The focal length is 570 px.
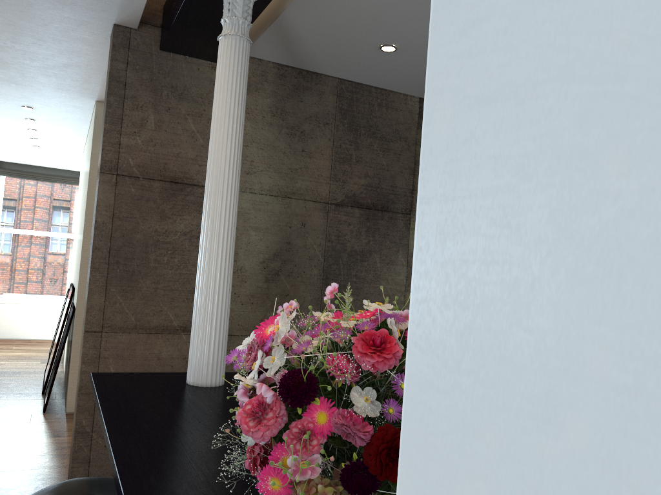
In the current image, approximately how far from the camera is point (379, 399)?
111 cm

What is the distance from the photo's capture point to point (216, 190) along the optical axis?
2.69 metres

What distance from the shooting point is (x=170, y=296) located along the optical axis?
12.5 feet

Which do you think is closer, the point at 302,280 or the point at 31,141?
the point at 302,280

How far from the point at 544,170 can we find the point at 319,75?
4.22 meters

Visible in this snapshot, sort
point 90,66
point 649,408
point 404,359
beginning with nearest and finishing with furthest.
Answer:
point 649,408, point 404,359, point 90,66

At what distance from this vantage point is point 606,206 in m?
0.23

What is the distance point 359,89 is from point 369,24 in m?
1.04

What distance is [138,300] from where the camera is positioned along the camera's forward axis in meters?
3.72

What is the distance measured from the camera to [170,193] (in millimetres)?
3812

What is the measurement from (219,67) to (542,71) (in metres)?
2.67

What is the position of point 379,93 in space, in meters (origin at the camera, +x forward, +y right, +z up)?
(4.51, 0.39, 1.21)

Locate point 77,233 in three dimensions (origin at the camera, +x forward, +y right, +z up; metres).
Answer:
(7.50, -3.32, 0.18)

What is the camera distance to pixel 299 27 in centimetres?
351

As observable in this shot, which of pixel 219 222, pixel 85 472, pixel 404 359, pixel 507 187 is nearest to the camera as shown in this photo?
pixel 507 187

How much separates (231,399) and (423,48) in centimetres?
252

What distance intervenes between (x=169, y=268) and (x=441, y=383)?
3.67m

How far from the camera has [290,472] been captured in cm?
100

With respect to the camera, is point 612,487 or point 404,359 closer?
point 612,487

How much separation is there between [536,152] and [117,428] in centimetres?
193

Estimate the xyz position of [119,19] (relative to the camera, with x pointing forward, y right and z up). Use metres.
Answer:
(3.61, -1.33, 1.44)

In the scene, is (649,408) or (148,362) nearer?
(649,408)

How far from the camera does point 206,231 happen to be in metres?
2.69
